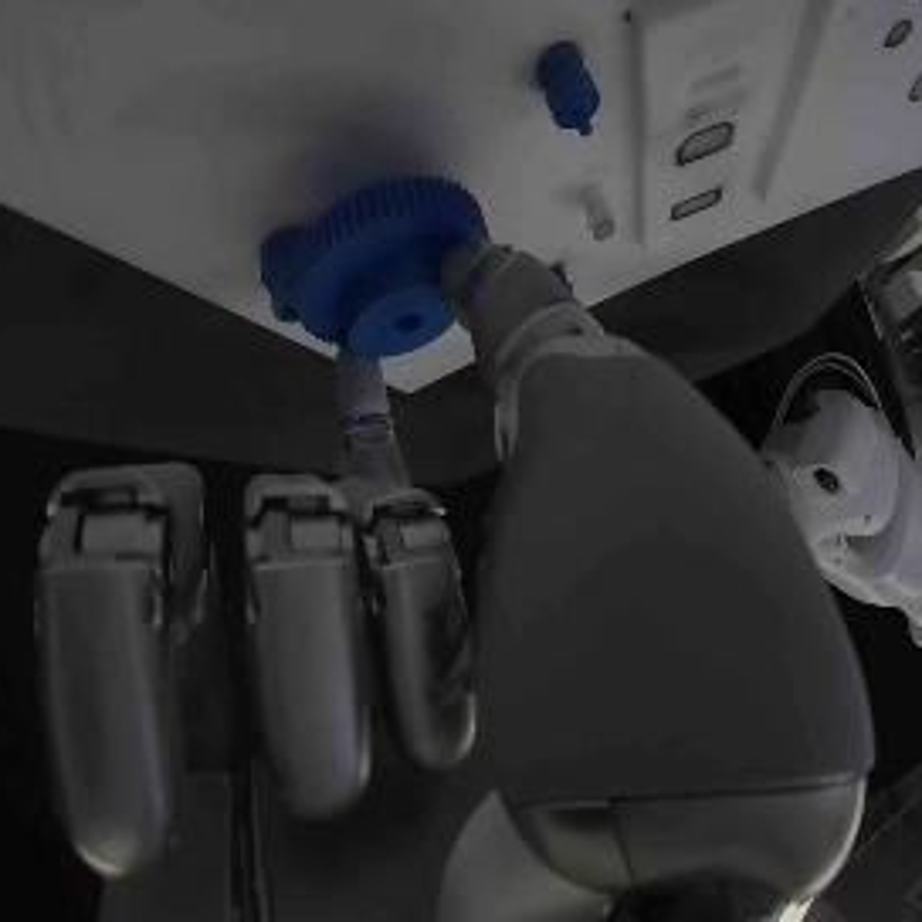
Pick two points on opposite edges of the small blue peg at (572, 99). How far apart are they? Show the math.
Real size ≈ 2.3 cm
Edge pixels: (549, 47), (588, 134)
Size in the image = √((588 - 549)² + (134 - 47)²) = 95 px
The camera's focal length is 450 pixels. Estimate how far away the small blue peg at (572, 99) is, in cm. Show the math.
Distance from the camera = focal length · real size / size in the image = 450 · 2.3 / 95 = 10.9 cm
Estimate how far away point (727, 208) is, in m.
0.201
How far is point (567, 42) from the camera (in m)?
0.106
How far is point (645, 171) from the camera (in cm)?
15.4
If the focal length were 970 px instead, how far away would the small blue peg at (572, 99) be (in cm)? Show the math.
Distance from the camera = focal length · real size / size in the image = 970 · 2.3 / 95 = 23.5 cm
